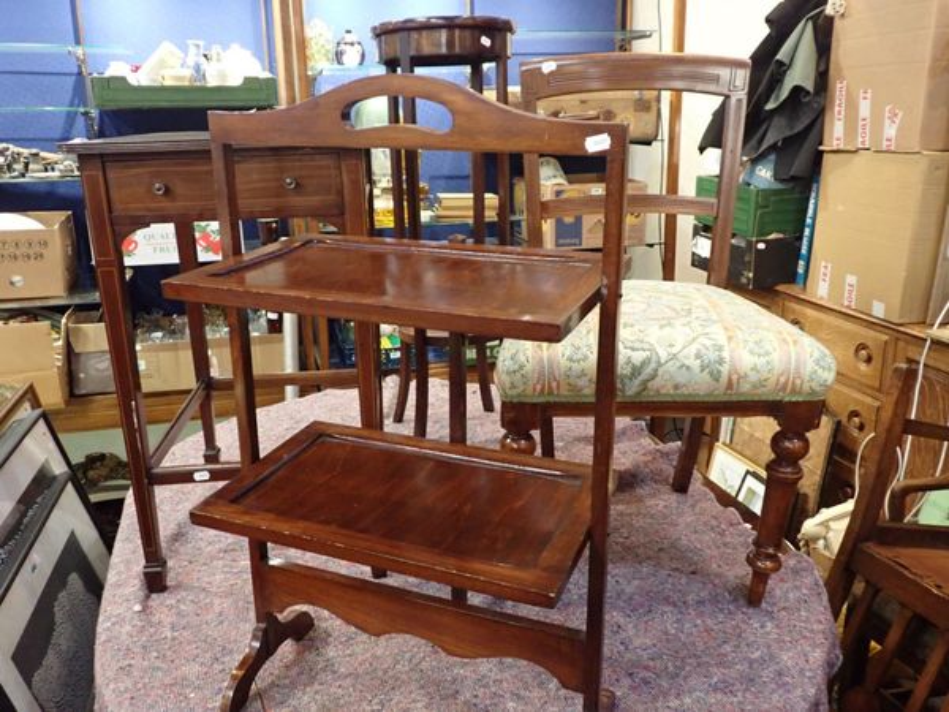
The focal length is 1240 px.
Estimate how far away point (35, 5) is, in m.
3.038
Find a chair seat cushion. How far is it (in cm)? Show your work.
Position in the image: (672, 353)
Opposite edges: (499, 359), (821, 347)
Size in pixels = sqrt((821 - 499)^2 + (359 - 347)^2) = 322 px
Physical size: about 43.9 cm
Depth = focal length * physical size / size in pixels = 1240 * 43.9 / 322 = 169.1 cm
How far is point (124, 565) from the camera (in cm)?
193.6
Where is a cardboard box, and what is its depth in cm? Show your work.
Position in the image: (155, 358)
Opposite edges: (70, 358), (282, 359)
Size in pixels = sqrt((282 - 70)^2 + (359 - 358)^2) = 212 px
Physical size: about 52.6 cm
Depth = focal length * physical size / size in pixels = 1240 * 52.6 / 212 = 307.7 cm
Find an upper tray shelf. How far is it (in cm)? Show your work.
Position in the image: (407, 284)
Opposite edges: (166, 280), (597, 293)
Size in pixels = sqrt((597 - 166)^2 + (293 - 280)^2) = 431 px
Physical size: about 50.9 cm
Depth = focal length * physical size / size in pixels = 1240 * 50.9 / 431 = 146.4 cm
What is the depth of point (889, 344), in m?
2.439
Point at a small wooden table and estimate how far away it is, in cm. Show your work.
Position in the image: (182, 201)
Opposite edges: (151, 590), (204, 135)
Size in pixels = sqrt((204 - 151)^2 + (590 - 135)^2) = 458 px
Physical size: about 65.3 cm
Depth = focal length * physical size / size in pixels = 1240 * 65.3 / 458 = 176.8 cm
